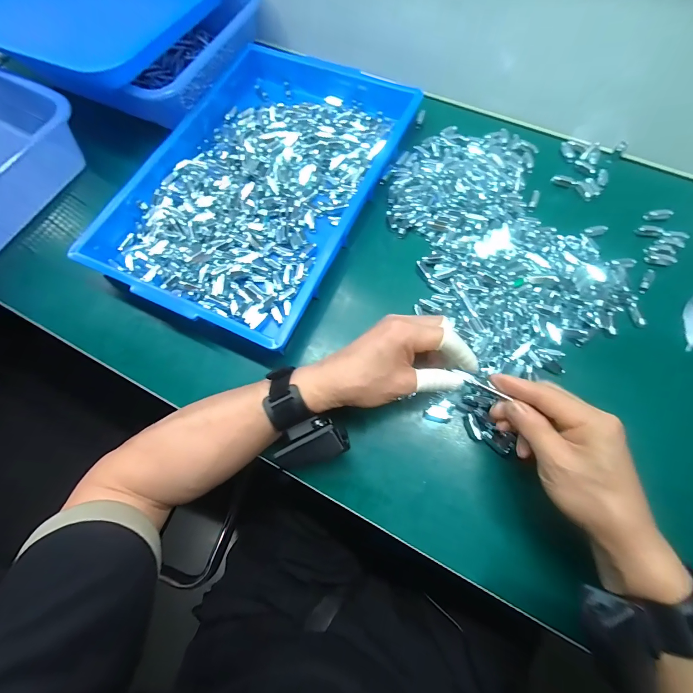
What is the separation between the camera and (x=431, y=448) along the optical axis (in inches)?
14.03

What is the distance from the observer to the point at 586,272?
0.394 meters

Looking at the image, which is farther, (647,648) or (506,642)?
(506,642)

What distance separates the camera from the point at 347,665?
0.352m

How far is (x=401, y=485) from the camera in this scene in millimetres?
347

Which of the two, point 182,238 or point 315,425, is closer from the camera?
point 315,425

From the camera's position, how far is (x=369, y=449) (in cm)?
35.9

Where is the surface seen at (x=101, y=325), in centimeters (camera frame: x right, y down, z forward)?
(-30.6, -2.6, 42.1)

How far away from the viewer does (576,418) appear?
10.44 inches

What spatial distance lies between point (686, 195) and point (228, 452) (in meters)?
0.639

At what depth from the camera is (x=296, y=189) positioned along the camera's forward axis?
1.511 ft

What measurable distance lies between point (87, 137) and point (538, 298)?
0.639m

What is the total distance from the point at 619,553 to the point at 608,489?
0.143ft

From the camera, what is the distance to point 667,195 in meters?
0.444

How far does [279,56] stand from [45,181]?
391 millimetres

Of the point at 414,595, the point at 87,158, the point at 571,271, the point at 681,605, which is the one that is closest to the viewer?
the point at 681,605

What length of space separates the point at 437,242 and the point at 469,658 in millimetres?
502

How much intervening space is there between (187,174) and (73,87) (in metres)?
0.459

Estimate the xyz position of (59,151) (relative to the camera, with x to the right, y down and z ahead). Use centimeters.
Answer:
(-39.0, -26.5, 45.9)

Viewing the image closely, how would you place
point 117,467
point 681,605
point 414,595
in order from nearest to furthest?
point 681,605 → point 117,467 → point 414,595

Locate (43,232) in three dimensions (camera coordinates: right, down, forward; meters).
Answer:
(-0.420, -0.159, 0.469)

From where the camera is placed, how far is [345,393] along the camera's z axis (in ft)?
0.980

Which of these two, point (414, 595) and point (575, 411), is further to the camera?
point (414, 595)
